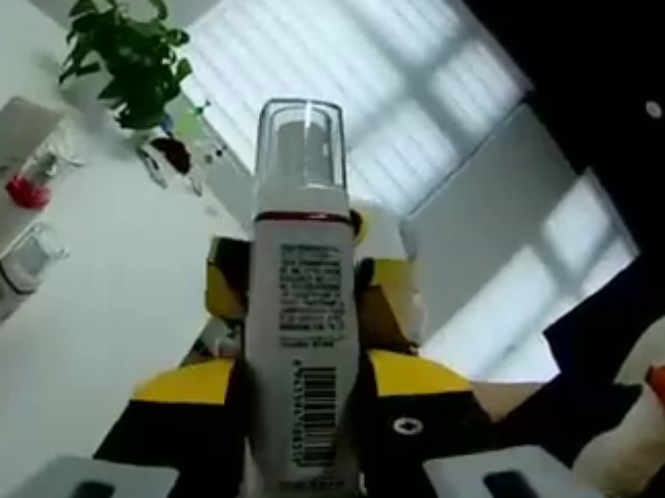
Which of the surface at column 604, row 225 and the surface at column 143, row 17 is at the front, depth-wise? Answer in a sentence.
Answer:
Of the surface at column 604, row 225 and the surface at column 143, row 17, the lower depth value goes to the surface at column 143, row 17.
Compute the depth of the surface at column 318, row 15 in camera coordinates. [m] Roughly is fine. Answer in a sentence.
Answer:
The depth of the surface at column 318, row 15 is 2.4 m.
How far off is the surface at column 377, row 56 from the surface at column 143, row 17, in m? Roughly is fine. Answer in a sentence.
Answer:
The Euclidean distance from the surface at column 143, row 17 to the surface at column 377, row 56 measures 1.5 m.
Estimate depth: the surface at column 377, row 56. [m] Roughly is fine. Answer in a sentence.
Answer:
The estimated depth of the surface at column 377, row 56 from the camera is 2.5 m.
